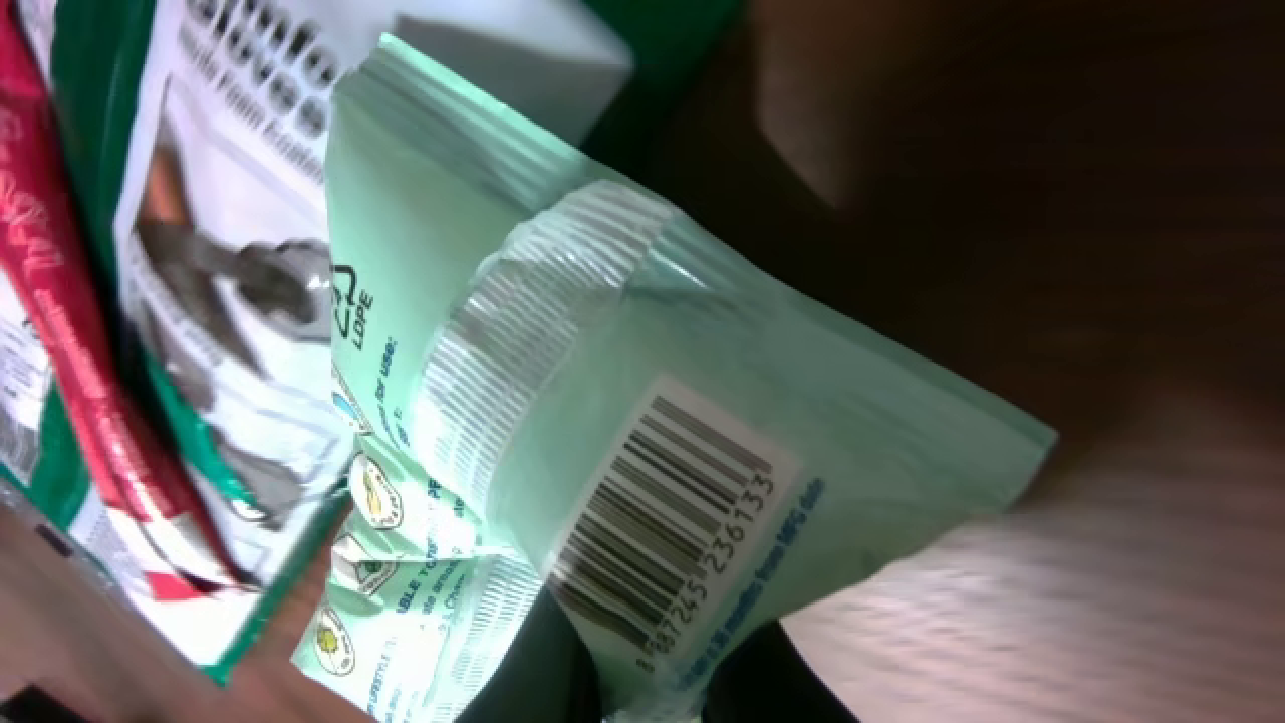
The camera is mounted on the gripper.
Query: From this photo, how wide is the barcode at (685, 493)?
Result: 1.6 cm
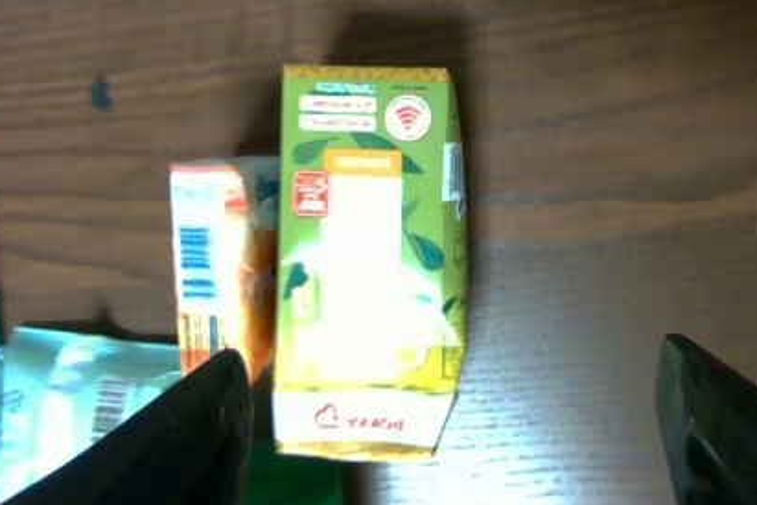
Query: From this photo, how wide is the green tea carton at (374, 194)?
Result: 6.2 cm
